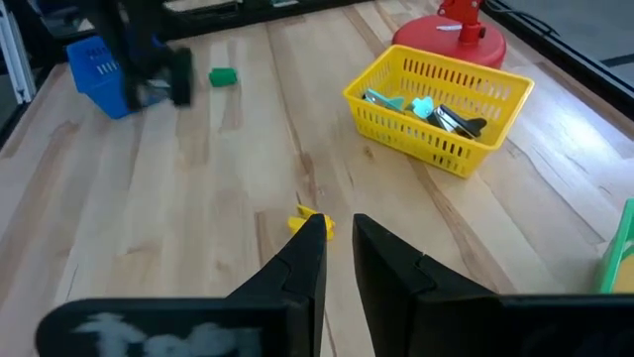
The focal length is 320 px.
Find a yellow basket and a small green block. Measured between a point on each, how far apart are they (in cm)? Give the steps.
Yellow basket: at (485, 93), depth ≈ 33.8 cm
Small green block: at (223, 75), depth ≈ 44.5 cm
Gap across the image ≈ 31.1 cm
Depth gap = 44.5 - 33.8 = 10.7 cm
Straight-line distance = √(gap across the image² + depth gap²) = √(31.1² + 10.7²) = 32.9 cm
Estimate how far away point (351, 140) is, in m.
0.359
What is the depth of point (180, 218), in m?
0.314
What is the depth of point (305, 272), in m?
0.067
